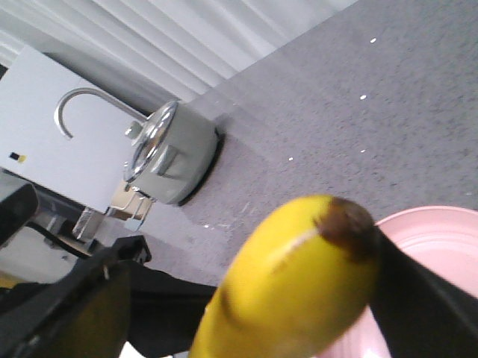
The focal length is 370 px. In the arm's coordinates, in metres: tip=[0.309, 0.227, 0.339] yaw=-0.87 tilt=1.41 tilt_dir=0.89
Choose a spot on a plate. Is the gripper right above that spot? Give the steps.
Plate: at (438, 235)
Going straight down, the gripper lands at: (246, 271)
Offset right in the image ≈ 0.005 m
Offset up in the image ≈ 0.140 m
Image right, in the arm's axes = (cos(yaw), sin(yaw)) = (cos(-0.87), sin(-0.87)) = (0.645, -0.764)
Image up, in the arm's axes = (-sin(yaw), cos(yaw)) = (0.764, 0.645)
Move = offset right × image right + offset up × image up = 0.005 × (0.645, -0.764) + 0.140 × (0.764, 0.645) = (0.110, 0.086) m
New position = tip + move = (0.309, 0.227) + (0.110, 0.086) = (0.419, 0.313) m
Length of the move = √(0.110² + 0.086²) = 0.140 m
Lined up (within 0.02 m)? 0.140 ≥ 0.02, so no
